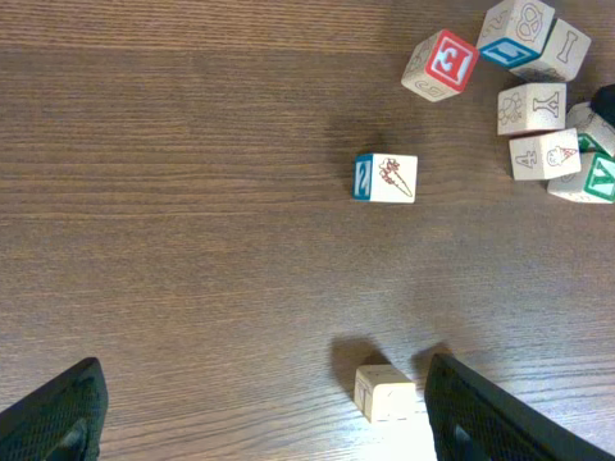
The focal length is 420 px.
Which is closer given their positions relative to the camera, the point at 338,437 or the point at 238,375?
the point at 238,375

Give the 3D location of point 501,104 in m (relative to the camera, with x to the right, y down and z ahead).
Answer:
(0.139, -0.091, 0.312)

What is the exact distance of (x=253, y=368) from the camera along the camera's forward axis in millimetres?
286

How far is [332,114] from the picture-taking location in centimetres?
28.5

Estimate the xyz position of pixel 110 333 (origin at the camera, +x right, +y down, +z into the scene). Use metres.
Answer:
(-0.127, 0.067, 0.257)

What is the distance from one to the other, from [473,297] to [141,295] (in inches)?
9.60

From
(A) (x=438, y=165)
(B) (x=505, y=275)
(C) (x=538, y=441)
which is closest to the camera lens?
(C) (x=538, y=441)

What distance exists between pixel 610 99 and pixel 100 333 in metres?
0.365

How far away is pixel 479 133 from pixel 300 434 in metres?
0.256

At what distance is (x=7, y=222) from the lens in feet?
0.770

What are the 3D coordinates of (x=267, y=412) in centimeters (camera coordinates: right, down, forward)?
(-2.9, 12.9, 29.2)

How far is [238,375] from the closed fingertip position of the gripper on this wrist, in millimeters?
204

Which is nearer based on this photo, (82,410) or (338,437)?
(82,410)

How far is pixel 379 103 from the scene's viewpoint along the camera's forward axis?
294 mm

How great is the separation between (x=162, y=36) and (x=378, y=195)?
0.549ft

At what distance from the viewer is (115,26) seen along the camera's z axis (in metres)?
0.242

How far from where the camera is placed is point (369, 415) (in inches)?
11.22

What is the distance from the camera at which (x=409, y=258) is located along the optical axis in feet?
1.022

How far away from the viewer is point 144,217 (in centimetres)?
25.7

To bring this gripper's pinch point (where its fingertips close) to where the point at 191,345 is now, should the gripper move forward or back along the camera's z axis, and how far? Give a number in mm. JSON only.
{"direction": "forward", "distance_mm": 178}

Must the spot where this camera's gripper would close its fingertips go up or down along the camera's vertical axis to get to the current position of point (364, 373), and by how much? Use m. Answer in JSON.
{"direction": "down", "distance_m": 0.067}

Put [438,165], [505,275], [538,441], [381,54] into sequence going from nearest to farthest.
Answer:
1. [538,441]
2. [381,54]
3. [438,165]
4. [505,275]

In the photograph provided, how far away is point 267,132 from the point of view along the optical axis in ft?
0.898

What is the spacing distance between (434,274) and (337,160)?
113 millimetres

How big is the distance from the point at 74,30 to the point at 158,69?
0.053m

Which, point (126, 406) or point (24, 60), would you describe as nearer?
point (24, 60)

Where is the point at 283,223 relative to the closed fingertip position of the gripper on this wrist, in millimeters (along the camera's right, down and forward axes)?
(-7, -39, 188)
